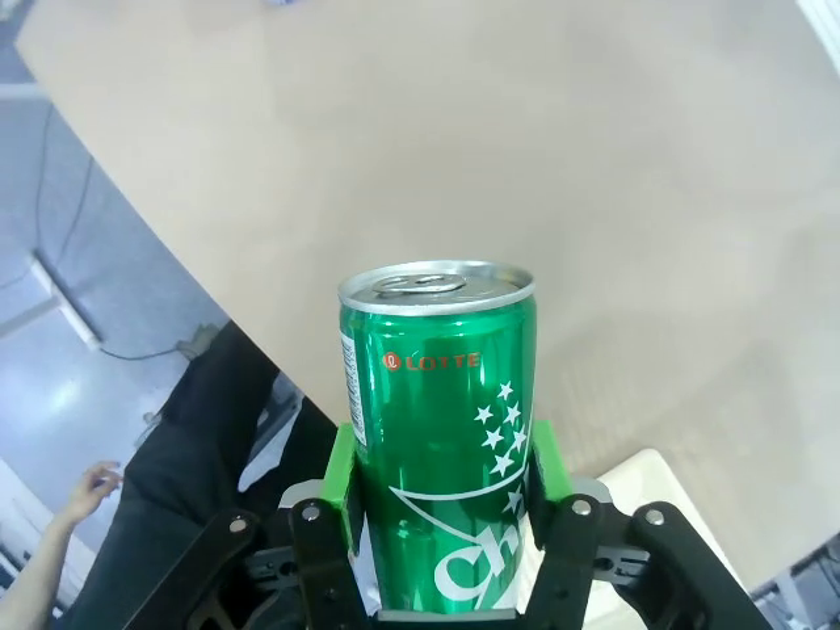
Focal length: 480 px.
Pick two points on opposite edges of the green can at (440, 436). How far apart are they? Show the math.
True size ≈ 4.5 cm
Edge pixels: (358, 441), (529, 432)
Size in the image = √((529 − 358)² + (441 − 432)²) = 171 px
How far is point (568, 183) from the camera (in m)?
0.339
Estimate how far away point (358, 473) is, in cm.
12.9
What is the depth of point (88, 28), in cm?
33.2
